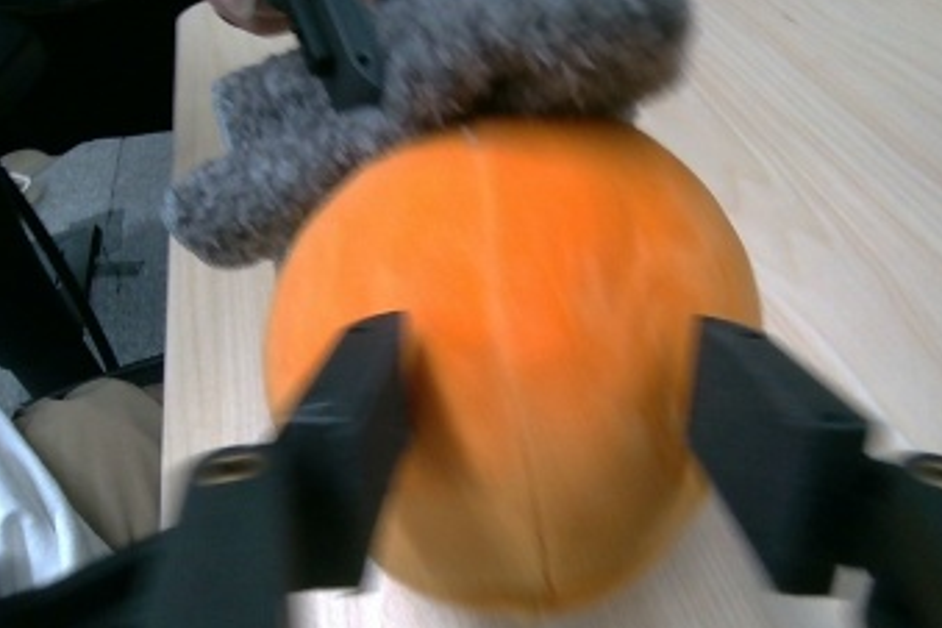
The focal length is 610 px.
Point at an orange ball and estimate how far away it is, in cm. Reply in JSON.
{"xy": [532, 232], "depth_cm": 12.1}
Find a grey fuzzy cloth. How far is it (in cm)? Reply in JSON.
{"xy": [526, 48], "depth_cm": 12.6}
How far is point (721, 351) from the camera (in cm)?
8.6
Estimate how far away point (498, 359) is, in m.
0.113
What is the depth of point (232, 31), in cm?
40.1
